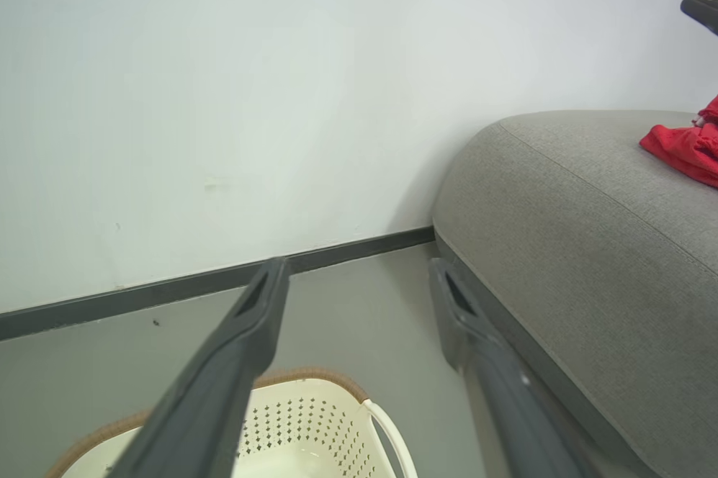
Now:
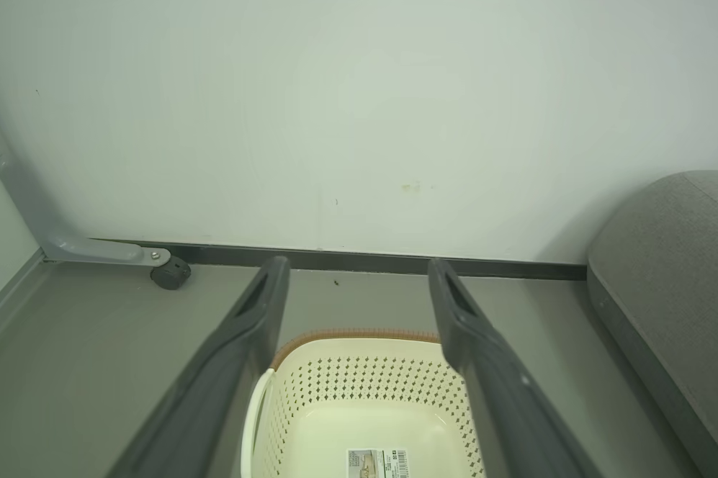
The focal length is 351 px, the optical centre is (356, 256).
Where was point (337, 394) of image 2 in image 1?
hidden
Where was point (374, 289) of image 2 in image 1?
[211, 314]
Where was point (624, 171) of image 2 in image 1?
[445, 127]
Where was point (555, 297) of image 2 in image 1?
[410, 266]
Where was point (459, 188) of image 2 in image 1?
[276, 176]
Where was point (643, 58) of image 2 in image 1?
out of view
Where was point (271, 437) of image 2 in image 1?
out of view
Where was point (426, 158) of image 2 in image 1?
[222, 146]
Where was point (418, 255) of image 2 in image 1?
[257, 261]
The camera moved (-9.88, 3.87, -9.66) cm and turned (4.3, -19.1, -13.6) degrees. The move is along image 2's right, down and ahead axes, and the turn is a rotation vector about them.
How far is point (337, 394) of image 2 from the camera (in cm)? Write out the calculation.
In image 1: hidden, so can't triangulate
Depth by eye ~ 51.2 cm
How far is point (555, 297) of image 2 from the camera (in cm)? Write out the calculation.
In image 1: (410, 266)
Lens distortion: small
Without the rotation = (410, 266) rotated by (-4.3, 19.1, 13.6) degrees = (533, 324)
Shift in y = 324 - 297 = 27 px
Pixels from centre = 324 - 256 = 68 px
Depth = (focal length * move down - pixels from centre * move ahead) / shift = (351 * 3.87 - 68 * (-9.66)) / 27 = (1358.37 - (-656.88)) / 27 = 2015.25 / 27 = 74.6 cm
